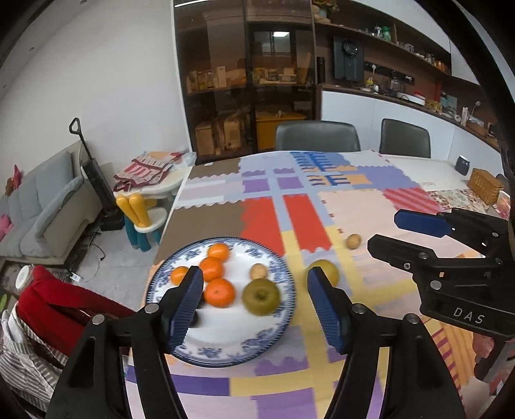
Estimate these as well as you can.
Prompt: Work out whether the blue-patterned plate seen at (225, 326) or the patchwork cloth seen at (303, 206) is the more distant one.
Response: The patchwork cloth

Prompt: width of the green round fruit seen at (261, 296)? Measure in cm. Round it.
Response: 5 centimeters

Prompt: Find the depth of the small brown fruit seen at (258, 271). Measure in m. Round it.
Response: 0.27 meters

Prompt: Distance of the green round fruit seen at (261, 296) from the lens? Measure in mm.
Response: 217 millimeters

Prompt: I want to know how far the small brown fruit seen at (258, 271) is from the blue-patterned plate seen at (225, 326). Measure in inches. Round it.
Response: 3 inches

